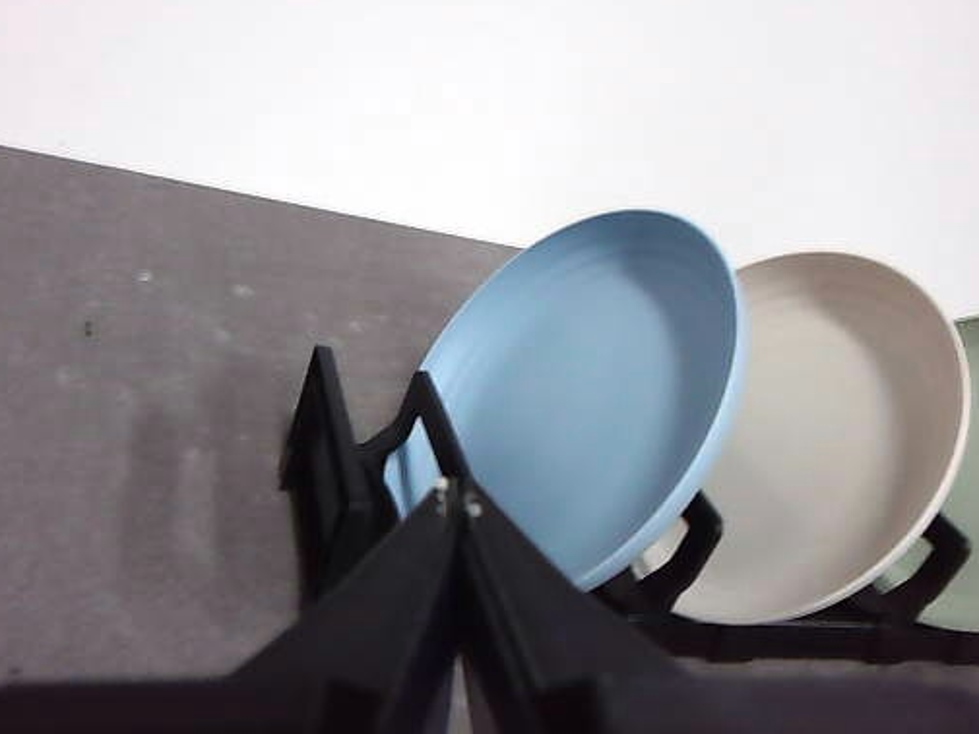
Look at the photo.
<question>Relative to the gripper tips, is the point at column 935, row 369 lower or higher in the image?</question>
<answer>higher</answer>
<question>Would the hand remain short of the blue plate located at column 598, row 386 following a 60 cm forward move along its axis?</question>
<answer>no</answer>
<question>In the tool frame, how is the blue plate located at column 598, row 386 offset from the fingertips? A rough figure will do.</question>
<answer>right 7 cm, down 9 cm and forward 26 cm</answer>
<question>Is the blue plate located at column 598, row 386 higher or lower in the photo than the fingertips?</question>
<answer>higher</answer>
